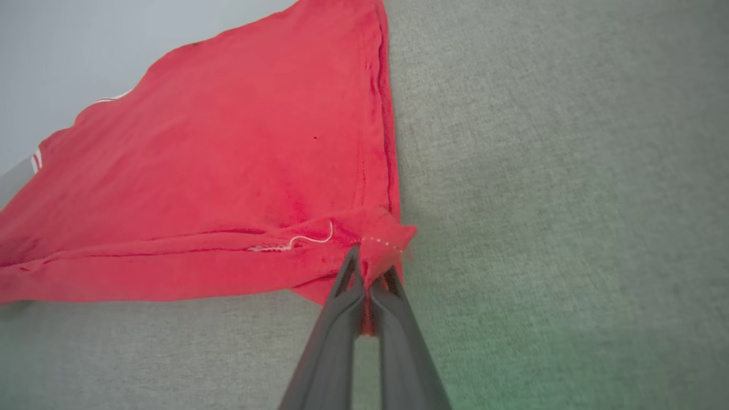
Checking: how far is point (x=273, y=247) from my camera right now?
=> 0.158m.
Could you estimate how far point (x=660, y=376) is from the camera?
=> 0.097m.
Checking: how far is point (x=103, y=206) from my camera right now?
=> 0.222m.
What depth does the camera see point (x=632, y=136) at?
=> 0.128m.
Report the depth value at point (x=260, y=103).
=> 0.207m.
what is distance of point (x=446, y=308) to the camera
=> 0.124m.
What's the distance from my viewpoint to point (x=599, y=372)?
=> 0.103m.
